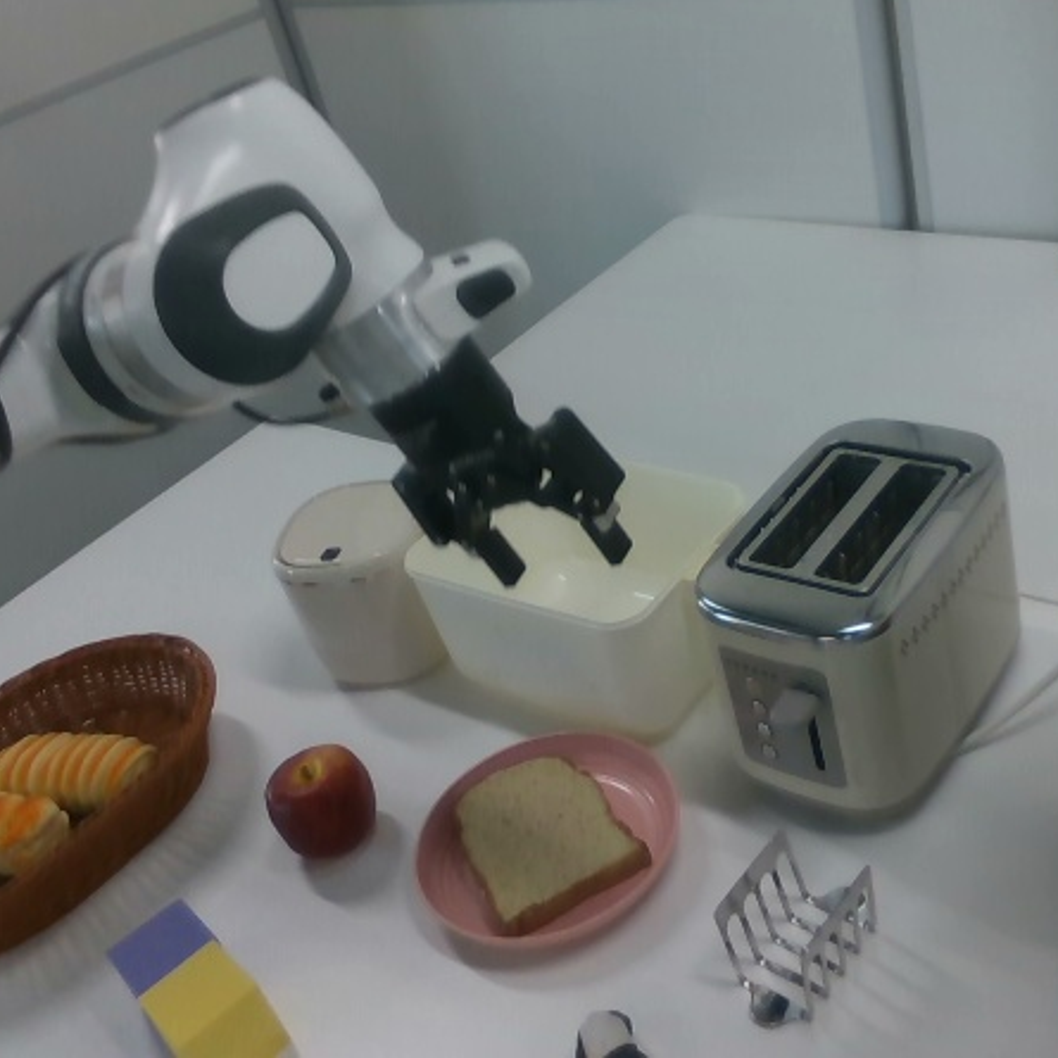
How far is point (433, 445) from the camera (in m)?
0.83
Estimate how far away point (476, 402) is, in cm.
82.6
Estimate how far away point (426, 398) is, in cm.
81.3
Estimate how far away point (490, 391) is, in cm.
83.4
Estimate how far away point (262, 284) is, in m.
0.70
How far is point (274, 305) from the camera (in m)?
0.71
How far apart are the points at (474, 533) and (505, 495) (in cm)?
4.9
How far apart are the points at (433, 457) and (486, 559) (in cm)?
11.1
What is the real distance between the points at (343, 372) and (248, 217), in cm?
11.8
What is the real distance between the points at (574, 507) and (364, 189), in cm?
21.8
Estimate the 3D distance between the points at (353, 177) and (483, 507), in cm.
21.9
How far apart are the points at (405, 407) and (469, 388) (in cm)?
3.8
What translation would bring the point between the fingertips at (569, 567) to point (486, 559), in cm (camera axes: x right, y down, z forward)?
-5.4, -0.4, 0.9
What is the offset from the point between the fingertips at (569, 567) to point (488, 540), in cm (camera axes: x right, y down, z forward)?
-5.2, -1.6, 1.2
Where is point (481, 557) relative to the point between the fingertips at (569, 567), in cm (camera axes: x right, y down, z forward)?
-5.7, -0.6, 0.9
